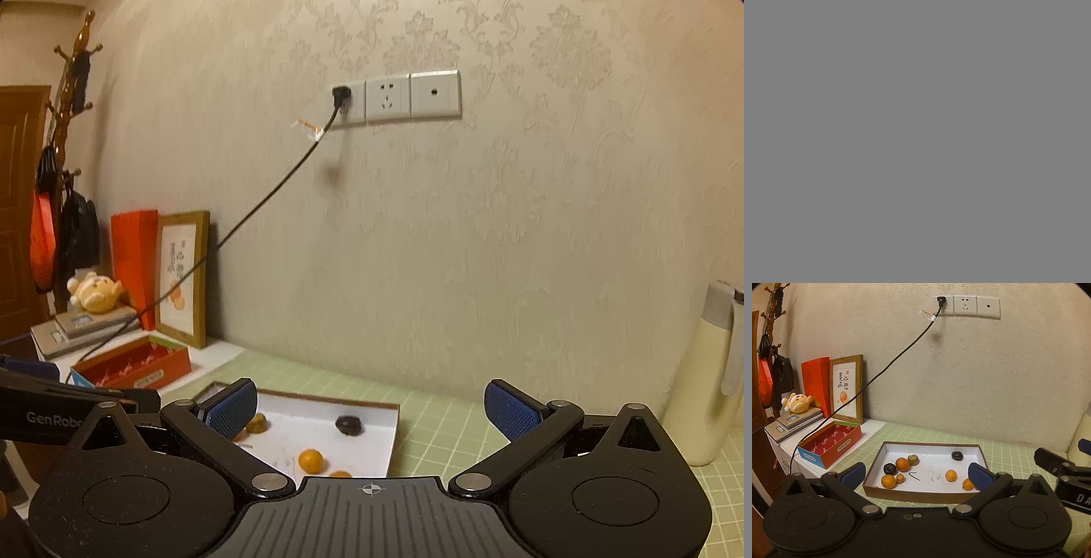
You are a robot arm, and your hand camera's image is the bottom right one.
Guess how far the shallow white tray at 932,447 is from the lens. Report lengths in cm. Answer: 52.7 cm
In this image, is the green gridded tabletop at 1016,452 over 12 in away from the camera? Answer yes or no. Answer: yes
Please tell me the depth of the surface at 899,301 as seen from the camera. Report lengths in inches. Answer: 20.3 in
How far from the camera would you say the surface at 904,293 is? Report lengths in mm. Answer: 492 mm
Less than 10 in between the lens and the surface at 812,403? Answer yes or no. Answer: no
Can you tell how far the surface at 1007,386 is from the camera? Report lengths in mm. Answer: 519 mm
